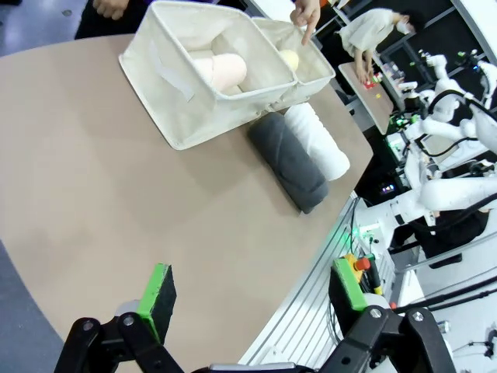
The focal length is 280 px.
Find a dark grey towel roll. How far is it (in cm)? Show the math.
Location: (300, 178)
Endpoints: (260, 118), (318, 203)
Apparent size = sqrt((318 - 260)^2 + (203 - 118)^2) = 103 px
True size ≈ 20.7 cm
Depth = focal length * true size / apparent size = 280 * 20.7 / 103 = 56.3 cm
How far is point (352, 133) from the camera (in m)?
1.029
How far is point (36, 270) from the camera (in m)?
0.246
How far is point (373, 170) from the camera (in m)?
2.063
